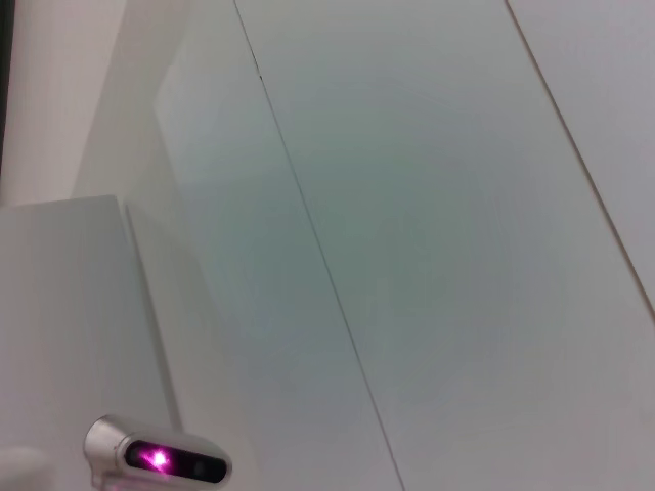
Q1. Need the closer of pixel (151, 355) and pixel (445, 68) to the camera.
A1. Pixel (445, 68)

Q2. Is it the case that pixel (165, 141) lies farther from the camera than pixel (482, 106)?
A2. Yes

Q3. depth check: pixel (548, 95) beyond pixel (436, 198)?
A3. No

